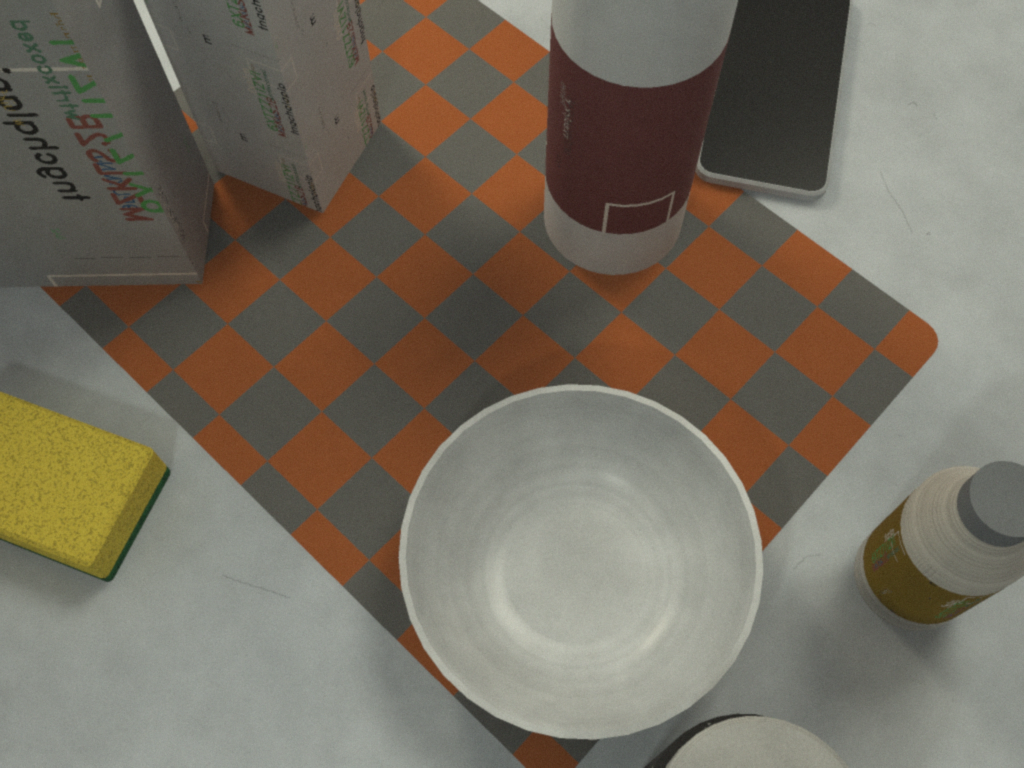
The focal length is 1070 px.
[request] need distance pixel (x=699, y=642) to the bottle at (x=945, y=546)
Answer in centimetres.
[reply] 11 centimeters
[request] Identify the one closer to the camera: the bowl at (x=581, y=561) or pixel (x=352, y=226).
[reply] the bowl at (x=581, y=561)
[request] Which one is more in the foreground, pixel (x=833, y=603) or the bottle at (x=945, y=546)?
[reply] the bottle at (x=945, y=546)
